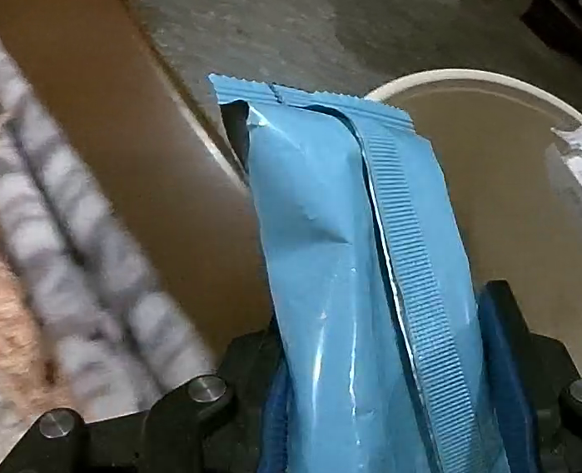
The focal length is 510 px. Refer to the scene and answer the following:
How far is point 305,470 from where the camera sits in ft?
0.28

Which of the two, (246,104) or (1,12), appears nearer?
(246,104)

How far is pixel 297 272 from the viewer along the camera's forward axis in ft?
0.31

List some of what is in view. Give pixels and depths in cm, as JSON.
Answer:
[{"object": "bin", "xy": [486, 95], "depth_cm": 34.2}, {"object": "blue snack wrapper", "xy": [370, 329], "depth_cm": 8.9}]

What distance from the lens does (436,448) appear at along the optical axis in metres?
0.09

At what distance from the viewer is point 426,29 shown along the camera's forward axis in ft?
2.83

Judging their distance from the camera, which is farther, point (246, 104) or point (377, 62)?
point (377, 62)

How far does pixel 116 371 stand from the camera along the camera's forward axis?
0.14 meters

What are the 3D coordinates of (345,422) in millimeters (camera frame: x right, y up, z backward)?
(8, -32, -84)

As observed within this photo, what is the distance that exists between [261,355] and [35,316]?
0.09m

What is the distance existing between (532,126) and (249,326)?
11.77 inches

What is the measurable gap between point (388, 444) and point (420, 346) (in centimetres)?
1.9

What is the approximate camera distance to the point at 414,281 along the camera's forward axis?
0.311 ft

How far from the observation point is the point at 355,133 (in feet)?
0.33

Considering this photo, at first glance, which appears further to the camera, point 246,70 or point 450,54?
point 450,54

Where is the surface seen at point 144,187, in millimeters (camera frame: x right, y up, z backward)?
(-54, 16, -181)

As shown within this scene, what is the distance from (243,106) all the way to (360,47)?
0.79 m

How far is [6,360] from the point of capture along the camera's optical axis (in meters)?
0.14
